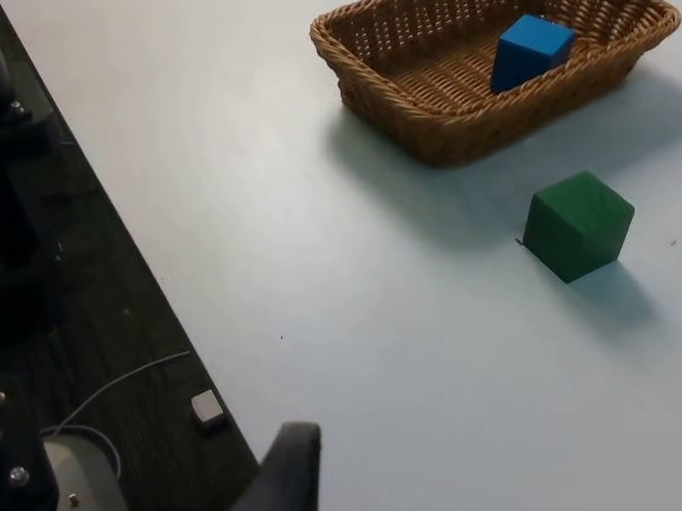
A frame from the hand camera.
### What depth would a depth sensor at the camera report for the spot at (217, 353)?
47.8 cm

### How far is the spot at (227, 451) from the spot at (108, 342)?
37.1 cm

### The spot at (166, 261) is less than 30 cm from camera, true?
no

### Quick one: depth of the spot at (166, 36)?
75.4 cm

### Can you tell me which is farther away, the spot at (108, 342) or the spot at (222, 361)?
the spot at (108, 342)

### How far back from the lens is the spot at (237, 393)?
45.7 cm

### how far away is the spot at (227, 451) from the camera in this shot
133.7 cm

